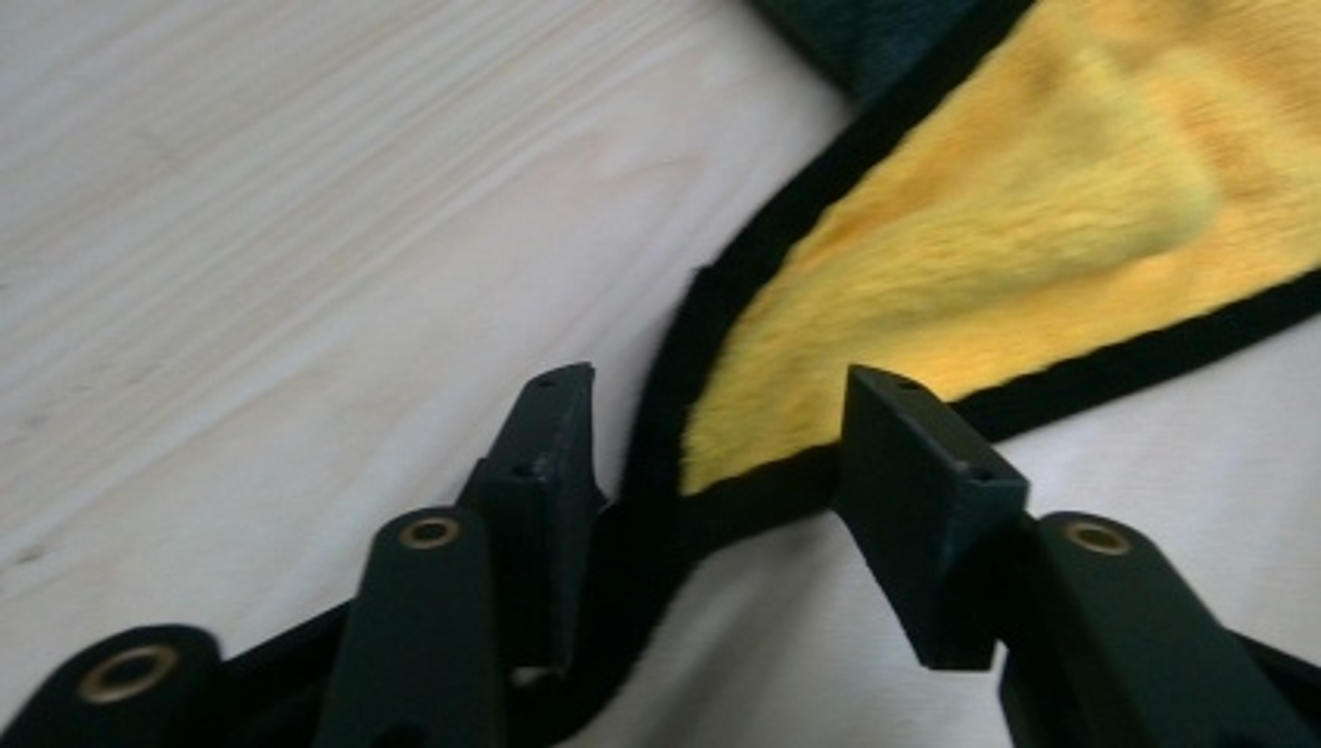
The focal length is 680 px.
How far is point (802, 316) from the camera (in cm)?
11.1
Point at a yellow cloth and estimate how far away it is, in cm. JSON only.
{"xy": [1088, 207], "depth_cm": 12.5}
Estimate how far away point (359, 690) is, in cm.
5.0
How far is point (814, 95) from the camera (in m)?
0.161
